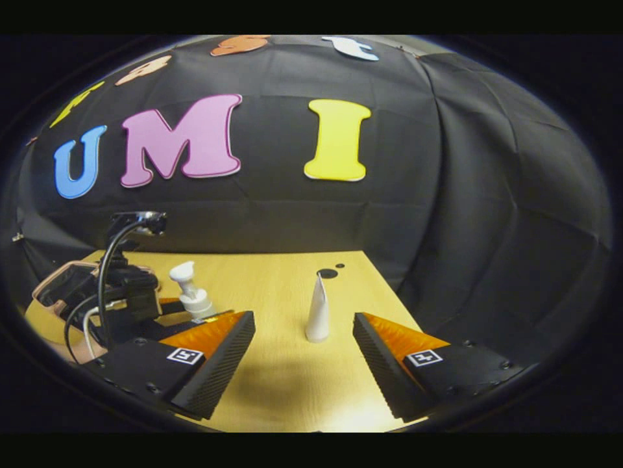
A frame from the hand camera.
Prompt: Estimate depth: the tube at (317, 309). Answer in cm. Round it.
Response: The tube at (317, 309) sits about 27cm away.

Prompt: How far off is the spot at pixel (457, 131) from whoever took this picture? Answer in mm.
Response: Roughly 473mm.

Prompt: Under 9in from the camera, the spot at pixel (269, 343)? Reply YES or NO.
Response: NO

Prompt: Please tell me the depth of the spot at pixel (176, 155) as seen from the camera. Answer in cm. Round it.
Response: I'd estimate 40cm.

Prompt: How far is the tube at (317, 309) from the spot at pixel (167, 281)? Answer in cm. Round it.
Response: I'd say 42cm.

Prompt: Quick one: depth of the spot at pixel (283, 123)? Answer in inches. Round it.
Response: I'd say 17in.

